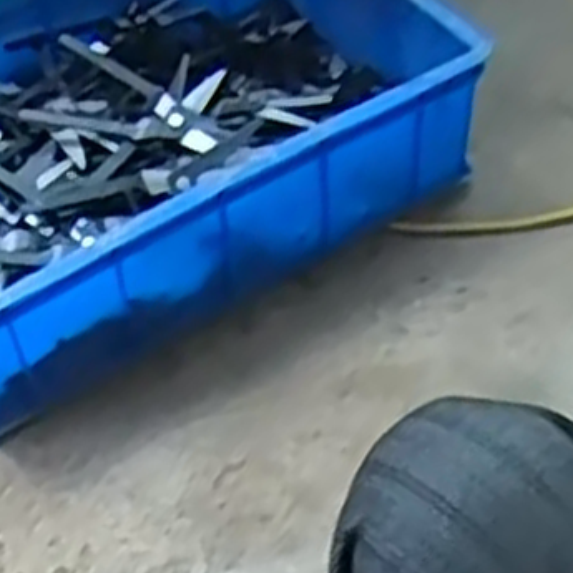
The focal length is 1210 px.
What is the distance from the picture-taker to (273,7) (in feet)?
4.044

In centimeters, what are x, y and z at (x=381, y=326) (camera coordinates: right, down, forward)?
(7.8, 3.4, 102.7)

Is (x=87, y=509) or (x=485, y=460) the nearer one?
(x=485, y=460)

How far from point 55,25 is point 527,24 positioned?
1.664 feet

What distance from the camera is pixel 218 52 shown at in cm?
110.0

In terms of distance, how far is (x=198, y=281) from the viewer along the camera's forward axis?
3.256 ft

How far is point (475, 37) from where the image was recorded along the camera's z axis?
3.268 ft

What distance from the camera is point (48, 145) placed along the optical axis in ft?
3.442

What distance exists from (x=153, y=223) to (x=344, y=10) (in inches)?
13.79

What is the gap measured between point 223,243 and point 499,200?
11.16 inches

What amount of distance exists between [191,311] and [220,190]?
12.3 cm

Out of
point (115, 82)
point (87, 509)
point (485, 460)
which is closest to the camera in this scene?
point (485, 460)

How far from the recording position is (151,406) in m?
0.976

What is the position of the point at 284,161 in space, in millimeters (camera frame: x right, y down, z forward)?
(-2, -97, 955)

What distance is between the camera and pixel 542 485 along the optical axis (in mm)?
389

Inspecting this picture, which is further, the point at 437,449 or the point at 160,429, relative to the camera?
the point at 160,429

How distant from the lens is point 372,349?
1012 millimetres

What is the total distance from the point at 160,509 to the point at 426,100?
38.8 cm

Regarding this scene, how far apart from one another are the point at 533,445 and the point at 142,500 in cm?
57.0

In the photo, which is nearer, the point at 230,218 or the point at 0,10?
the point at 230,218

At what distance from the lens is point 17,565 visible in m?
0.893

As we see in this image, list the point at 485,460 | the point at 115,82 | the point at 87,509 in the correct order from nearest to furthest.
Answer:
1. the point at 485,460
2. the point at 87,509
3. the point at 115,82

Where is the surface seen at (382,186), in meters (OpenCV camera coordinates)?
(0.081, -0.084, 1.052)
